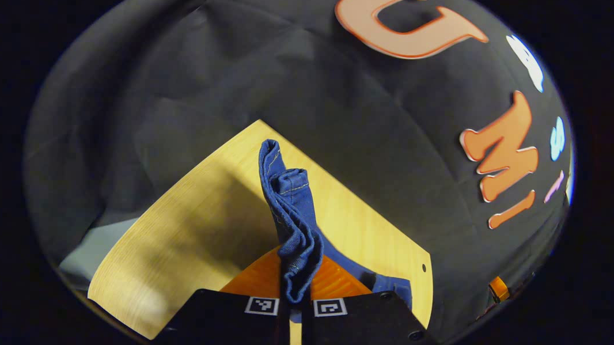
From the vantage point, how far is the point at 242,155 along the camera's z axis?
1.330 ft

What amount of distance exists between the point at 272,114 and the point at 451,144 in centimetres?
49.0

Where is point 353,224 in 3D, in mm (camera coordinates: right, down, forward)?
(153, 192, 560)

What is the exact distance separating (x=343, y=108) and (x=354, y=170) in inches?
8.70

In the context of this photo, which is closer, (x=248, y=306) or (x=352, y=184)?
(x=248, y=306)

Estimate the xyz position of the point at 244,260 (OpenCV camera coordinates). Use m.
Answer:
(-0.099, 0.163, 0.256)

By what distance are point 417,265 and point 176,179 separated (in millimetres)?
1143

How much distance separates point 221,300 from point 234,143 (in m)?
0.408

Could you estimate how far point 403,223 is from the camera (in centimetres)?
67.1

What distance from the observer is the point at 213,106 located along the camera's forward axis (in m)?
0.426

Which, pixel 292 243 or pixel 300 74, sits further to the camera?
pixel 300 74

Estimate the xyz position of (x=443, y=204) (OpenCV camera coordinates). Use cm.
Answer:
(50.5, 13.3, 53.7)

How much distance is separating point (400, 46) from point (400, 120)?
19.8cm

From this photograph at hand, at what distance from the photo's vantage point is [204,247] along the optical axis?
0.225 metres

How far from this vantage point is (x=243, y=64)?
0.342 metres

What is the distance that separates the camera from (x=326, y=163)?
0.544 m

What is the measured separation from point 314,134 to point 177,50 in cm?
45.0

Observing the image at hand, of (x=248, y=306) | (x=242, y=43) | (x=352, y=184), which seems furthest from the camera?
(x=352, y=184)

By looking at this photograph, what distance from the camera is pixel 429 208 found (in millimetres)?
569

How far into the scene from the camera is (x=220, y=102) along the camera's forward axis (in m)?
0.420

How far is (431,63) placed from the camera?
0.252 meters

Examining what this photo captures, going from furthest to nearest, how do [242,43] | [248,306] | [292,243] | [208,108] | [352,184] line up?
[352,184], [208,108], [242,43], [292,243], [248,306]

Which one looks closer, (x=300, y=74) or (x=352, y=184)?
(x=300, y=74)
